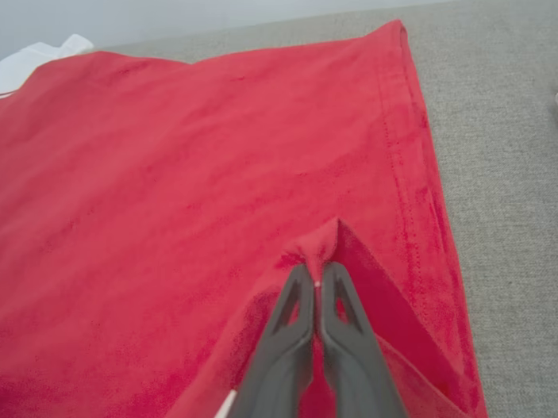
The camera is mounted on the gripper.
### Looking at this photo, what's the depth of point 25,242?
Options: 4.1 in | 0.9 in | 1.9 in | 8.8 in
8.8 in

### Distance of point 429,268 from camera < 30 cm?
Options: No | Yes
Yes

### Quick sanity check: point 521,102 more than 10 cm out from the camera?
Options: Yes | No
Yes

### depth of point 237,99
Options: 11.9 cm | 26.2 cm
26.2 cm

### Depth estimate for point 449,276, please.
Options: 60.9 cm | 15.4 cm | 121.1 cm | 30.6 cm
15.4 cm

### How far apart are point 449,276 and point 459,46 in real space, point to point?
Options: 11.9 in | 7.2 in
7.2 in

